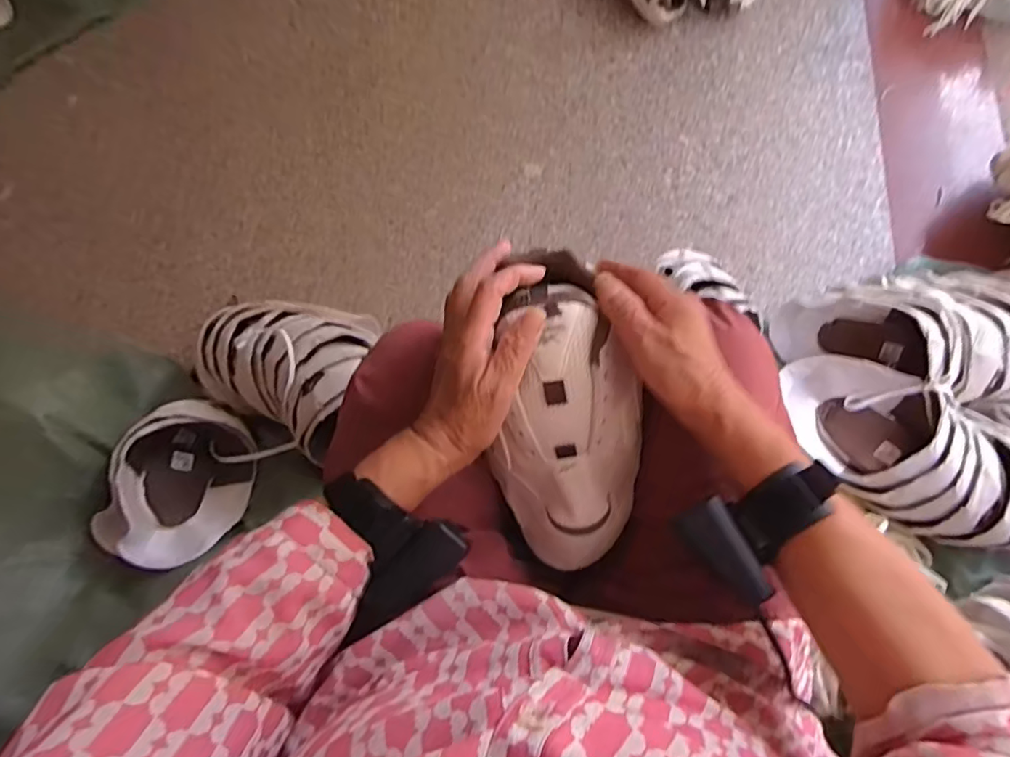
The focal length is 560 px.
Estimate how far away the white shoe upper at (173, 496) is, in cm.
76.9
